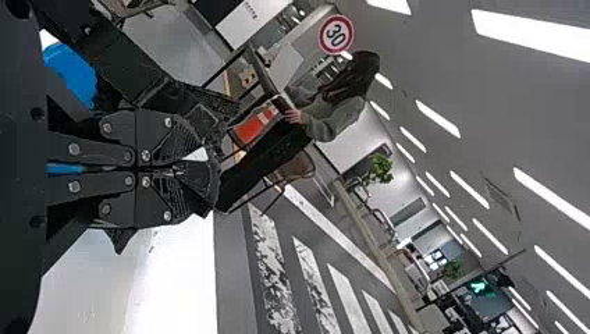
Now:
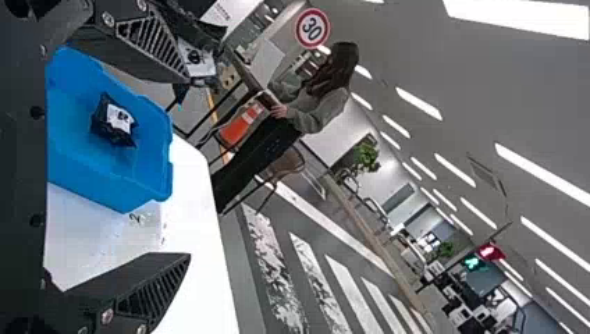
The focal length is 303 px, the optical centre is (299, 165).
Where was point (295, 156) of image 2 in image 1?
[306, 161]
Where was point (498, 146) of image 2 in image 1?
[517, 171]
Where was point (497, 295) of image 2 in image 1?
[502, 323]
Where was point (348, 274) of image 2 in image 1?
[348, 285]
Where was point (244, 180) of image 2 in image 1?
[252, 180]
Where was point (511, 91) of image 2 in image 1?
[535, 115]
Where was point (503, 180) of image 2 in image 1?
[518, 205]
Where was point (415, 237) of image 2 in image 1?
[421, 253]
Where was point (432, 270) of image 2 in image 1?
[435, 290]
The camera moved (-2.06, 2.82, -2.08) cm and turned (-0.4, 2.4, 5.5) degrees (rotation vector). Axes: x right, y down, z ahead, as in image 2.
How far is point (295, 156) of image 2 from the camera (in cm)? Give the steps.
Same point in image 1: (306, 161)
Lens distortion: small
Without the rotation = (306, 161) rotated by (0.4, -2.4, -5.5) degrees = (293, 159)
Shift in y = 159 - 156 = 3 px, too small to triangulate
Depth ~ 257.6 cm
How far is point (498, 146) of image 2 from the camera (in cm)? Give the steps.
Same point in image 1: (517, 171)
Lens distortion: small
Without the rotation = (517, 171) rotated by (0.4, -2.4, -5.5) degrees = (498, 149)
Shift in y = 149 - 146 = 3 px, too small to triangulate
Depth ~ 403.5 cm
